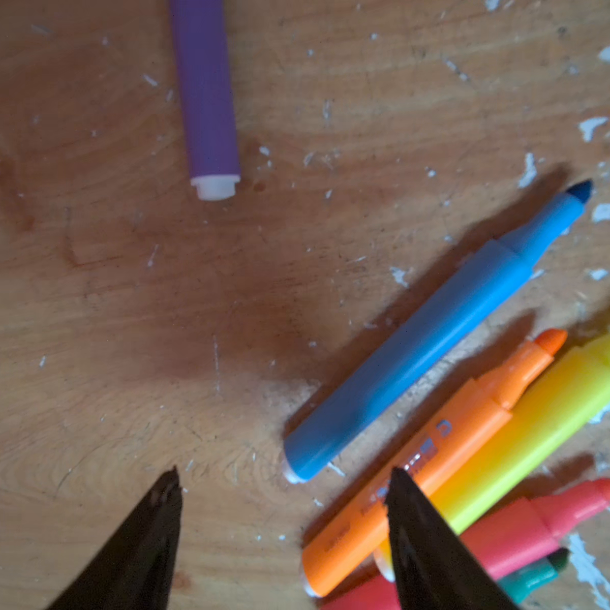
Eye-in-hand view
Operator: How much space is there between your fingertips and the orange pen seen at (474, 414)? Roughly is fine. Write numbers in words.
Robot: seven centimetres
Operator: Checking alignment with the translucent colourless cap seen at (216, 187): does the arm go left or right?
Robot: left
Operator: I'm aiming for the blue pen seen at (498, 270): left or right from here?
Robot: right
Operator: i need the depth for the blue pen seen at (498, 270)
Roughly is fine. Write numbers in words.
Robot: ten centimetres
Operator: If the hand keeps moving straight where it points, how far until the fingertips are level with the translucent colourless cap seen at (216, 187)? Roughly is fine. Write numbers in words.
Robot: four centimetres
